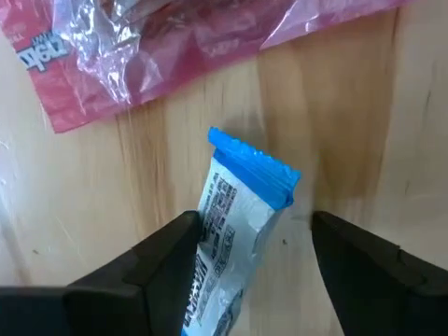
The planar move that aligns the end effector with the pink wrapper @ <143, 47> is 3.4 cm left and 5.9 cm up.
